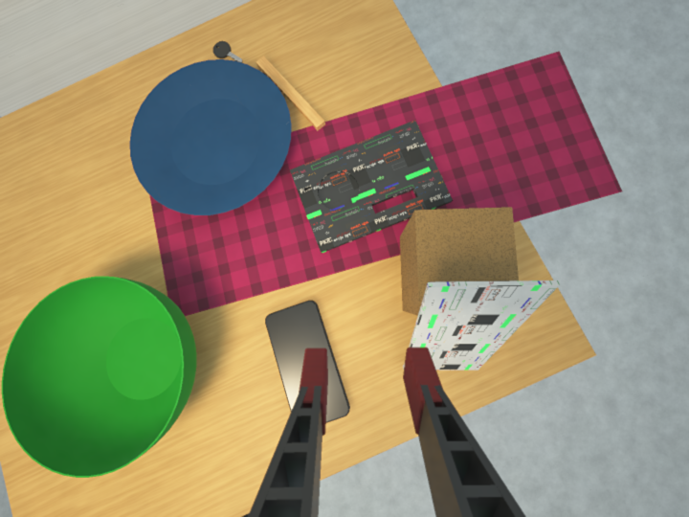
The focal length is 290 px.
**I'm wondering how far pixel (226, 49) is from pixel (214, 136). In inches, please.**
5.4

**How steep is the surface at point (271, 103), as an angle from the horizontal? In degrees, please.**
21

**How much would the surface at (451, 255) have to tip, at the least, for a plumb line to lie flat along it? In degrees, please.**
90

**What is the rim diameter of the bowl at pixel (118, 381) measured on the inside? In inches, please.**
7.7

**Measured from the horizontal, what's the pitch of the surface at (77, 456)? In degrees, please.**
76

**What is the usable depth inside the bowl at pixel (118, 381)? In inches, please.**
2.8

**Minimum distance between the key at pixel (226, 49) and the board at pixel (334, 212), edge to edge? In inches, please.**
7.4

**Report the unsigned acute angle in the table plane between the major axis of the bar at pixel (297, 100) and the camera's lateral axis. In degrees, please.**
50

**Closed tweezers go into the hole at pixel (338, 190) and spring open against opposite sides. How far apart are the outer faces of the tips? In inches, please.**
2.1

